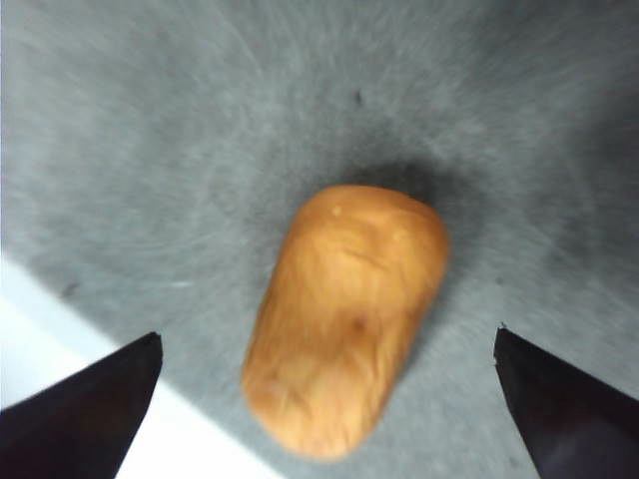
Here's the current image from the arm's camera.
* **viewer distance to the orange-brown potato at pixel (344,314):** 0.11 m
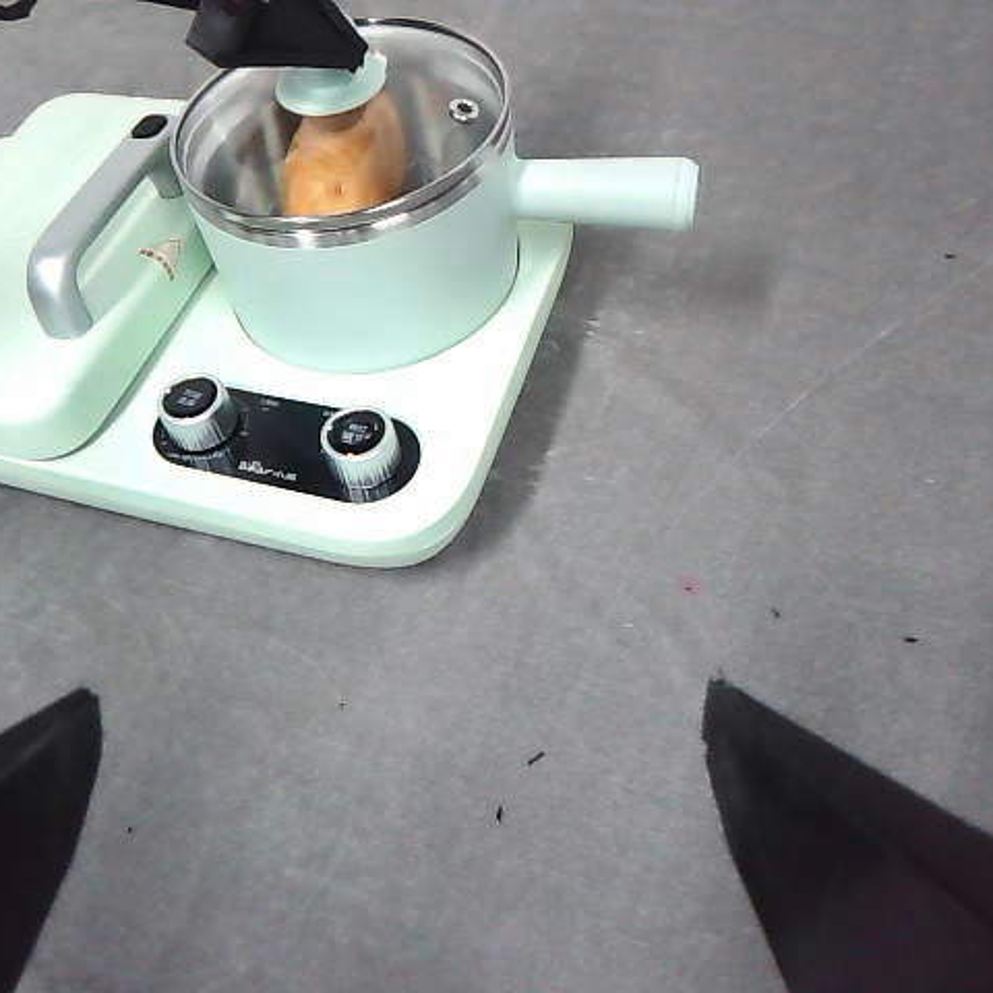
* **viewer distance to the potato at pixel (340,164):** 0.42 m
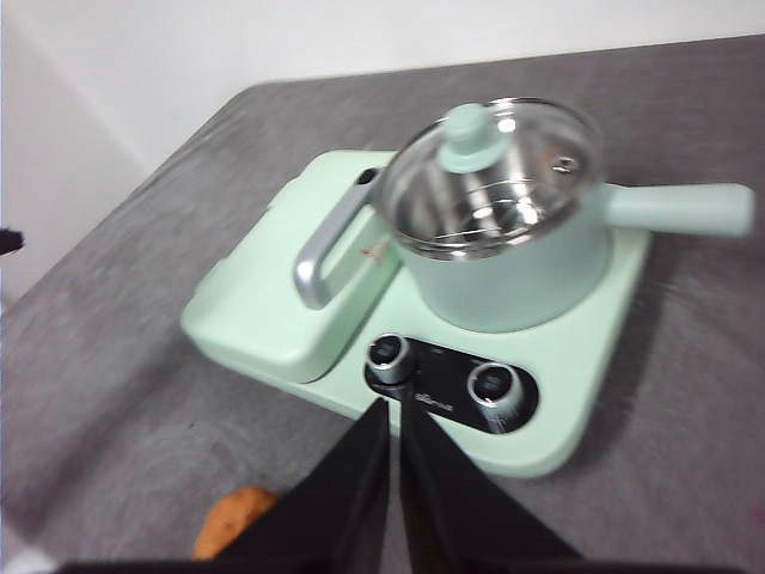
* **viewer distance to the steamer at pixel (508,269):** 0.34 m
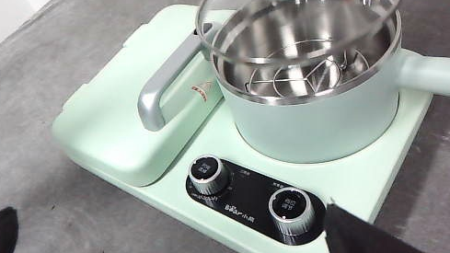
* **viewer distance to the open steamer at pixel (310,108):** 0.32 m
